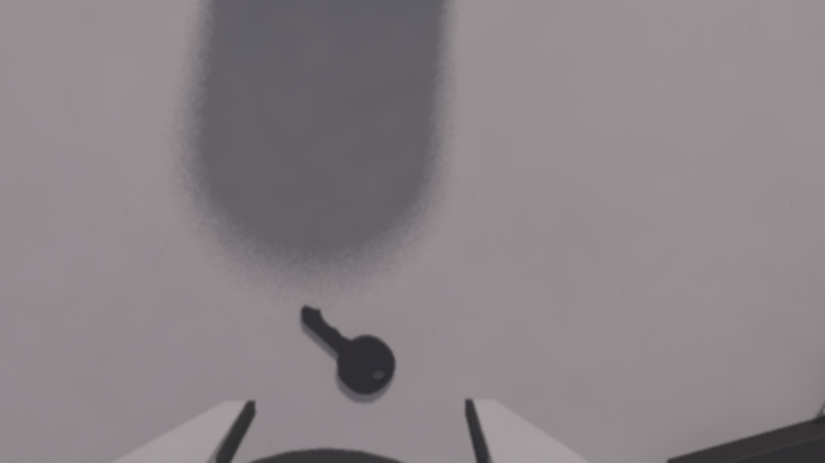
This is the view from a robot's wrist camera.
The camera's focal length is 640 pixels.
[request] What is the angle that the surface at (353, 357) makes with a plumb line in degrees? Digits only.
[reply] 89
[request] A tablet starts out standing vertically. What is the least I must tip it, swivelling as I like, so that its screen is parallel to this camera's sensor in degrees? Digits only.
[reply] 79
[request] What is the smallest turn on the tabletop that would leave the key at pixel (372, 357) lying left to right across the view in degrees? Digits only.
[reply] 44
